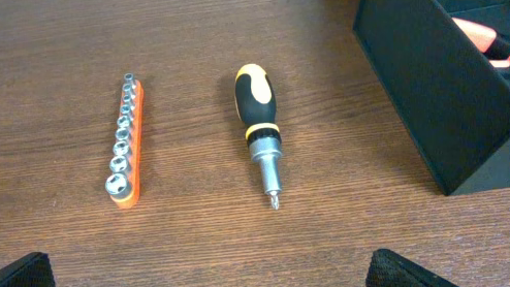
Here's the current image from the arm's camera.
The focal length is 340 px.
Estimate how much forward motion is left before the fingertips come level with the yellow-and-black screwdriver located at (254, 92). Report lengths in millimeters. 171 mm more.
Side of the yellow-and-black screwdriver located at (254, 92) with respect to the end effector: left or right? I'd say right.
